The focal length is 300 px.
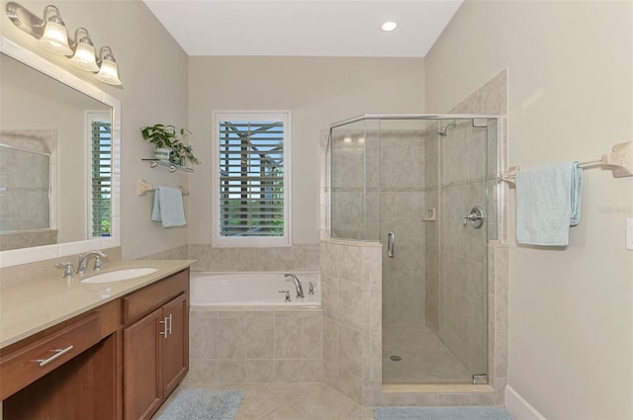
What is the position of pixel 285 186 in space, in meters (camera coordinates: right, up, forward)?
(-0.34, 0.26, 3.21)

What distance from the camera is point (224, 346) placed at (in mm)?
2176

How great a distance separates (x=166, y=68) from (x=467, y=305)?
3.25 metres

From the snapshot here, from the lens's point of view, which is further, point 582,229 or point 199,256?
point 199,256

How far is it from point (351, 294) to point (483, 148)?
135cm

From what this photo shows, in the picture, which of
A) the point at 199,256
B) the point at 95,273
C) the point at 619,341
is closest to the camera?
the point at 619,341

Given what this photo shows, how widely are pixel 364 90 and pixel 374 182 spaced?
1.50 metres

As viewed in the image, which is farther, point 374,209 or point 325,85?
point 325,85

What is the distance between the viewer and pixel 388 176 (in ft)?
7.61

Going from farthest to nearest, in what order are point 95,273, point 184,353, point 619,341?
1. point 184,353
2. point 95,273
3. point 619,341

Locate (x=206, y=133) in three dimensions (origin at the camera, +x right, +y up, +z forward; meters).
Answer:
(-1.20, 0.83, 3.21)

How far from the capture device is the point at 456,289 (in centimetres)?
226

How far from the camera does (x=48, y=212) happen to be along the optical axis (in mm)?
1549

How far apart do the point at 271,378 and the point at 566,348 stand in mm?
1800

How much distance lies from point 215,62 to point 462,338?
3.47 meters

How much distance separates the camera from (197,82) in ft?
10.5

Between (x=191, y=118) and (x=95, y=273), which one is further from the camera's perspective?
(x=191, y=118)

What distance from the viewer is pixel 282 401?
77.9 inches

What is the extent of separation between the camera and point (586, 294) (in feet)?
4.33

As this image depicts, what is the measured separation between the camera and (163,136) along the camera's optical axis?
2.45 m

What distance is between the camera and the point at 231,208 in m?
3.23

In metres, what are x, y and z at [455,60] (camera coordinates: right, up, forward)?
(1.19, 1.28, 2.53)

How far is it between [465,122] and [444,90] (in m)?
0.84
